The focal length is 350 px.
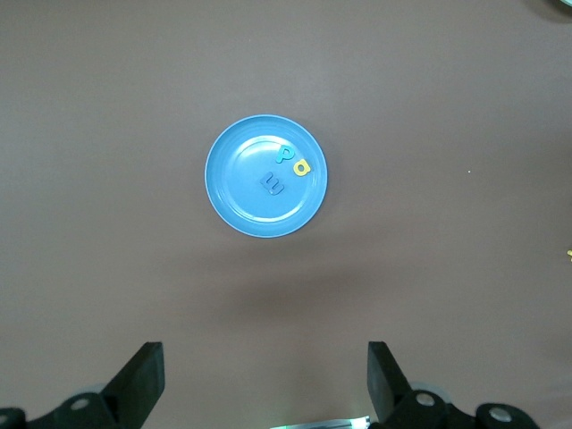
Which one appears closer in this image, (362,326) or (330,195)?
(330,195)

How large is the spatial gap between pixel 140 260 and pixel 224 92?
32.3 centimetres

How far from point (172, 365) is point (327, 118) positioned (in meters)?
0.526

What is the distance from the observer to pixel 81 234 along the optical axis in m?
0.598

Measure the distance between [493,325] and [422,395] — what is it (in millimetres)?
643

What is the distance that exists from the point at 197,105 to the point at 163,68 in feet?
0.260

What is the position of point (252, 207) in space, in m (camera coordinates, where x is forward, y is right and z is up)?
(0.584, -0.061, 0.018)

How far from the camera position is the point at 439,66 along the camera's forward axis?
554mm

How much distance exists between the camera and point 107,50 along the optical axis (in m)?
0.546

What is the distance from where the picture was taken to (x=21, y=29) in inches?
21.25

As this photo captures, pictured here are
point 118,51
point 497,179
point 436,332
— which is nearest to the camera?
point 118,51

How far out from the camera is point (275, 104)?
56.3cm

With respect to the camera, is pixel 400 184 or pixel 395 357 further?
pixel 395 357

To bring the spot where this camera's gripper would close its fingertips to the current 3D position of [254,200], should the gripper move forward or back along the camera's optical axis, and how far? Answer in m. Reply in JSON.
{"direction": "forward", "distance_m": 0.418}

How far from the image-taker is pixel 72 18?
53.7cm

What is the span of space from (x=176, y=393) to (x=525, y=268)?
684 mm

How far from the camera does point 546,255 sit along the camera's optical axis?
2.004ft

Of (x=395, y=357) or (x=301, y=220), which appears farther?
(x=395, y=357)

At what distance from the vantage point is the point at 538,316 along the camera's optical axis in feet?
2.070

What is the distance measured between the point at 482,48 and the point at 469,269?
0.369 m

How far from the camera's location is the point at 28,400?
654 mm

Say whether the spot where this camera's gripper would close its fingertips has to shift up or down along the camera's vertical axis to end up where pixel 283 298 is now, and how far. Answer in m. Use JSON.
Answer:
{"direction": "down", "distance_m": 0.080}

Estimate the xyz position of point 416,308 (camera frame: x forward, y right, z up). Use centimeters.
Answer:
(62.7, 23.3, -16.4)

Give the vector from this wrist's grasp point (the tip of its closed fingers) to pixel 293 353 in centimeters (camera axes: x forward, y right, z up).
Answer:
(47.6, 1.9, -18.8)

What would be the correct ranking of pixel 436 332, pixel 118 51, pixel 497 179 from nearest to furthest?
pixel 118 51 → pixel 497 179 → pixel 436 332

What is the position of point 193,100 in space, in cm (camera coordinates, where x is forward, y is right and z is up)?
(56.0, -15.5, 19.2)

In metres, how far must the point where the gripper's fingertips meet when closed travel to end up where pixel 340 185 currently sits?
0.449
